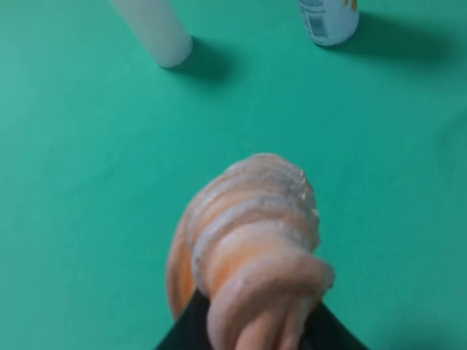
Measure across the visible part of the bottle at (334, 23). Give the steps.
Actual size ≈ 5.3 cm
Edges: (304, 23), (357, 23)
Size in pixels = 357 − 304 = 53 px
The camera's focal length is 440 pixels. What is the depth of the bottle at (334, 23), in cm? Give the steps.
Depth = focal length × actual size / size in pixels = 440 × 5.3 / 53 = 44.0 cm
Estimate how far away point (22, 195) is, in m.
0.50
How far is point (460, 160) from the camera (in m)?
0.34
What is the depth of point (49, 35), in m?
0.65
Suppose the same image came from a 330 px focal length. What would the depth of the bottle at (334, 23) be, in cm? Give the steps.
Depth = focal length × actual size / size in pixels = 330 × 5.3 / 53 = 33.0 cm
